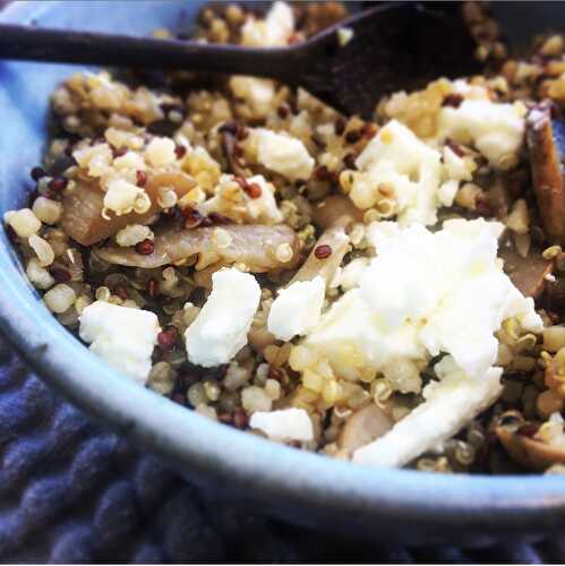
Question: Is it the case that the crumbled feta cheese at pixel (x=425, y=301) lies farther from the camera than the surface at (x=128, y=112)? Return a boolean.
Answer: False

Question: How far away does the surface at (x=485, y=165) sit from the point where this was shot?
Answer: 7.9 inches.

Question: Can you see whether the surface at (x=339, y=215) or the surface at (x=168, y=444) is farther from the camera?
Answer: The surface at (x=339, y=215).

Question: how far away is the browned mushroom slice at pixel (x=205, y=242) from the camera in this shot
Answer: 7.3 inches.

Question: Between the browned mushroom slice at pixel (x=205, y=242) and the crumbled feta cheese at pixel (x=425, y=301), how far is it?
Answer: 1.4 inches.

